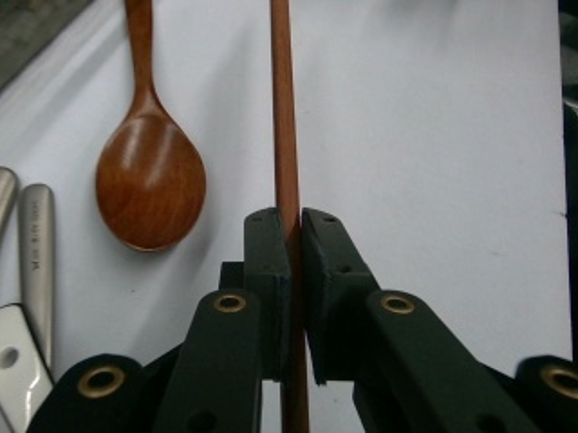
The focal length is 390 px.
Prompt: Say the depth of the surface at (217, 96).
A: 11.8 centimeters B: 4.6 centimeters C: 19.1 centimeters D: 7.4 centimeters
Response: C

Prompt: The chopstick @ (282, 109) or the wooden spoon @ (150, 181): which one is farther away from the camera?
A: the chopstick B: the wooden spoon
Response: B

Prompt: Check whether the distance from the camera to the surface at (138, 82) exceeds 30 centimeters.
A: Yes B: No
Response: B

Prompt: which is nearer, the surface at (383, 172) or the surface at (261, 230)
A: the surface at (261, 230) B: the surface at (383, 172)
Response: A

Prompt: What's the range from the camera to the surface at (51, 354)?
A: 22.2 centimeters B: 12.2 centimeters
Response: B

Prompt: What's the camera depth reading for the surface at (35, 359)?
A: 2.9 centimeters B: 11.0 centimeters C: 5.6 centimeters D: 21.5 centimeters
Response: B

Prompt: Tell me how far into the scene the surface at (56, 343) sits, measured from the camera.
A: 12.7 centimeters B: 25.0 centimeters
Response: A

